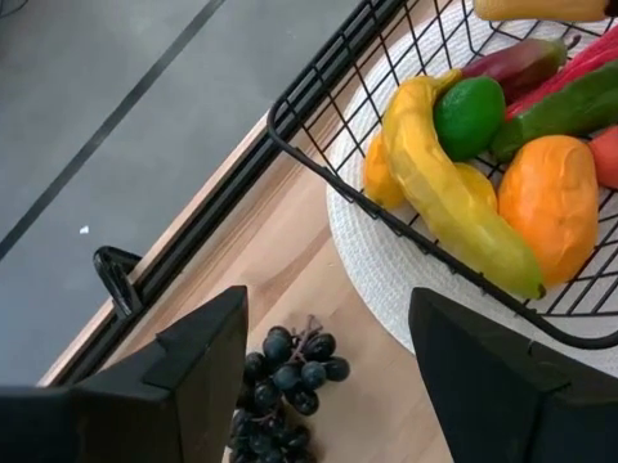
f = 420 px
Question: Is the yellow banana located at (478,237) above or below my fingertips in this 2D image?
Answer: above

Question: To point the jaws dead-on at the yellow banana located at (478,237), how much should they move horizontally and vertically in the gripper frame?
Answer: 99 mm to the right, 33 mm down

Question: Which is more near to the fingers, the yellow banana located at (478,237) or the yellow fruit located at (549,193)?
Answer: the yellow banana

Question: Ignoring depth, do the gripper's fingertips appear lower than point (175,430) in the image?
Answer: no

